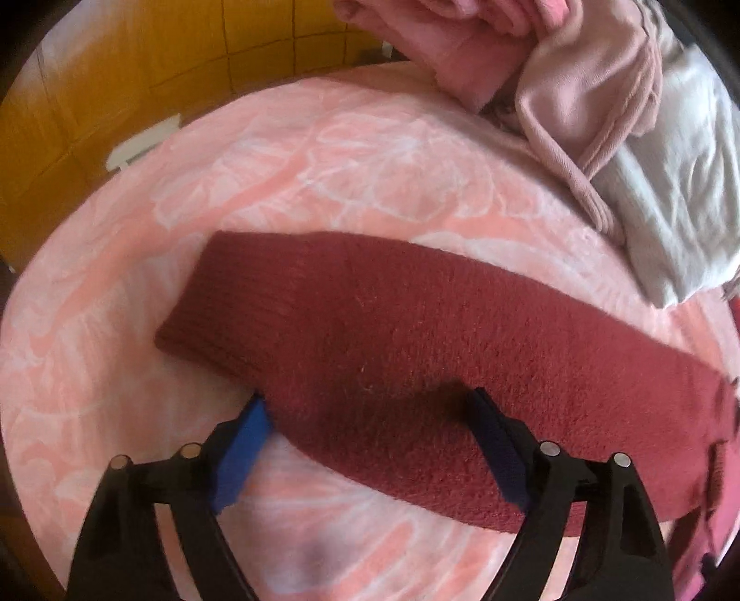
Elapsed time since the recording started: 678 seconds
Input: How far from the camera would you say the pink patterned blanket at 277,185 is?
Output: 16.6 centimetres.
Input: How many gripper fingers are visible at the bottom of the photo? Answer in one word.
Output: Two
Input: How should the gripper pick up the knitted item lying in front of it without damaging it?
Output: Pinch a fold gently, without snagging
Input: What's the camera's distance to the point at 274,513?
Output: 8.4 centimetres.
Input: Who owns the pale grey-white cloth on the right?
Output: Can't tell from the photo
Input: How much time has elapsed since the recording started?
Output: 678 seconds have elapsed since the recording started.
Input: How far off is the point at 546,161 from whoever took this picture?
Output: 18.2 centimetres.
